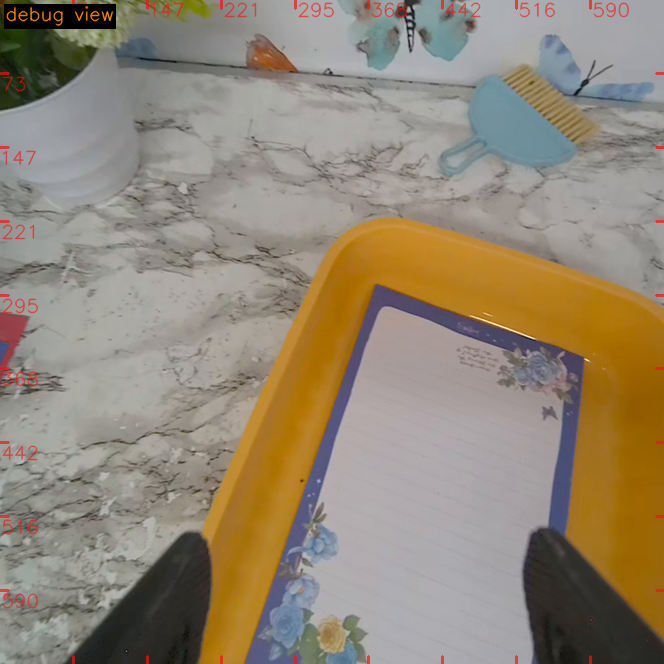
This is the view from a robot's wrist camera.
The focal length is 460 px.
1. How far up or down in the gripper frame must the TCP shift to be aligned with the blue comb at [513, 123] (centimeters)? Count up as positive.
3.1
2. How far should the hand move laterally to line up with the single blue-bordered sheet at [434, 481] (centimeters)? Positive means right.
5.1
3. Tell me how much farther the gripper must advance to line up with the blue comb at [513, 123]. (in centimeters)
41.1
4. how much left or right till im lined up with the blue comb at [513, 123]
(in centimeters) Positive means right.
15.1
